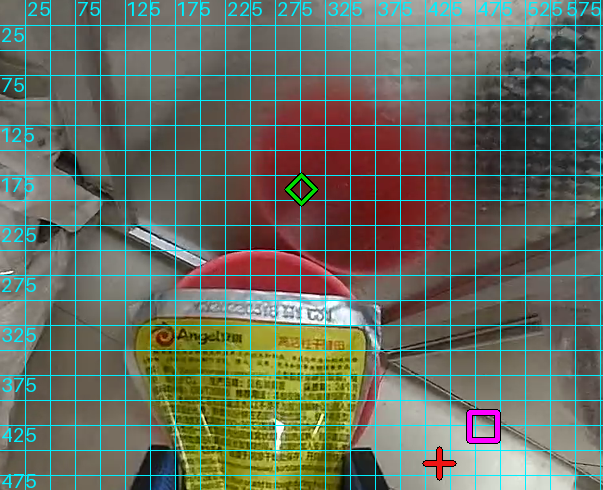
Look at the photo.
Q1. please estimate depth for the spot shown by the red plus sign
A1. 66.3 centimeters.

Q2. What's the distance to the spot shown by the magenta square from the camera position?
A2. 69.5 centimeters.

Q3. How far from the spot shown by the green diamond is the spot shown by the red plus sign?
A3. 52.0 centimeters.

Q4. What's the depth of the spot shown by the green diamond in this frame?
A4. 34.7 centimeters.

